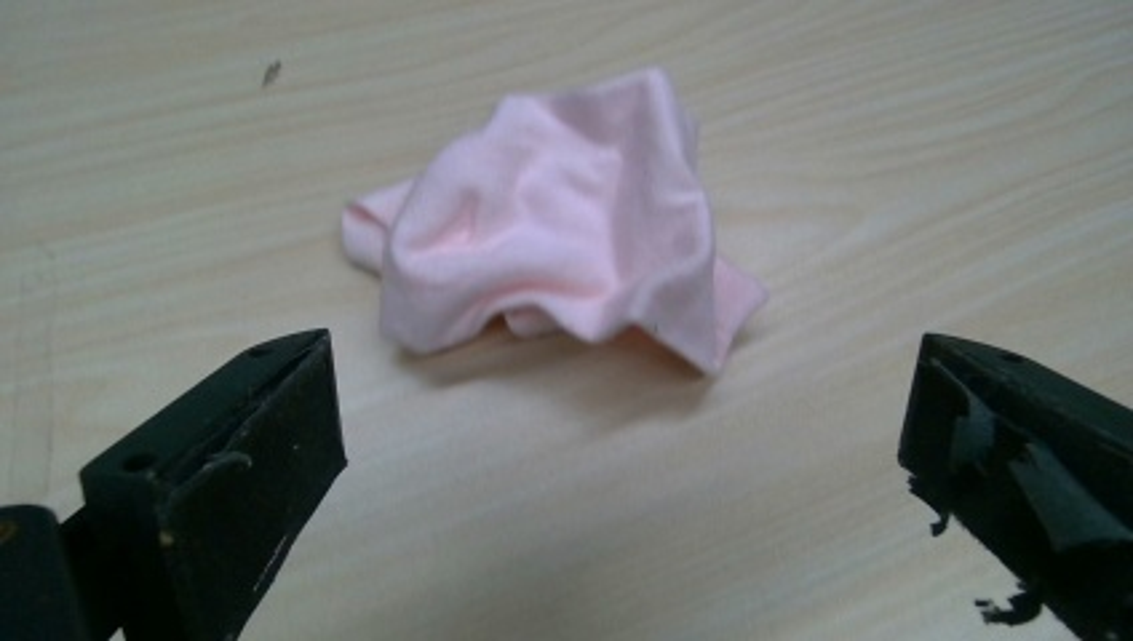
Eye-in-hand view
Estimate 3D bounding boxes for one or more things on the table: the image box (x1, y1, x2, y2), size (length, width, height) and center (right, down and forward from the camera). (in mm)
1. pink cloth: [342, 69, 767, 374]; [128, 67, 50]; [-6, -26, 165] mm

